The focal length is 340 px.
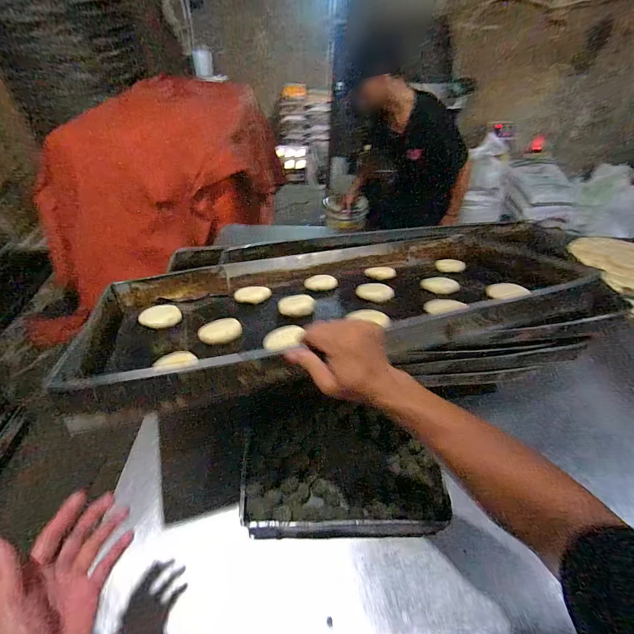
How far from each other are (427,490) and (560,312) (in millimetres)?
417

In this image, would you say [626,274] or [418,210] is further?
[418,210]

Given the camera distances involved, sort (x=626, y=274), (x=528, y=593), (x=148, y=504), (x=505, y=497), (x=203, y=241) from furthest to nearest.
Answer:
(x=203, y=241) → (x=626, y=274) → (x=148, y=504) → (x=528, y=593) → (x=505, y=497)

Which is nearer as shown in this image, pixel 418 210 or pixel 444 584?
pixel 444 584

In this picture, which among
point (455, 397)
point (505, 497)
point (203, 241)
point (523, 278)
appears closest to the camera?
point (505, 497)

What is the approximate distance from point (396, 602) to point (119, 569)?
1.455 ft

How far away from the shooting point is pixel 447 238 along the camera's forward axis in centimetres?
87.0

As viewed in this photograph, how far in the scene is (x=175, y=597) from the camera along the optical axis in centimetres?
53.4

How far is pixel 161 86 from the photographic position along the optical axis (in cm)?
209.8

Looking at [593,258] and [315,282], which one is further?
[593,258]

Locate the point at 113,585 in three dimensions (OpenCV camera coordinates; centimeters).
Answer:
(-31.8, 42.1, 53.0)

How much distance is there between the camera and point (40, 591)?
0.314m

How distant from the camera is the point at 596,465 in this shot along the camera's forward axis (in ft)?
2.211

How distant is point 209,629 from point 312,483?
257 millimetres

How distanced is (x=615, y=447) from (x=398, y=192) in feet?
5.605

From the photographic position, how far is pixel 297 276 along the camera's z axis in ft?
2.457

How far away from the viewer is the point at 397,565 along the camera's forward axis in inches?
22.28

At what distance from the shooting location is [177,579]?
0.549m

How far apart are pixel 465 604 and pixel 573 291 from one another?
0.555 metres

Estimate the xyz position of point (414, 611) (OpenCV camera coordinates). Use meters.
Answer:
(0.151, 0.456, 0.524)

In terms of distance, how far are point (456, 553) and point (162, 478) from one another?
0.547 metres

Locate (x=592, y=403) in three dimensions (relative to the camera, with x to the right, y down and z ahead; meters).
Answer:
(0.590, 0.184, 0.725)

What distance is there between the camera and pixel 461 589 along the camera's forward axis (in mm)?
544
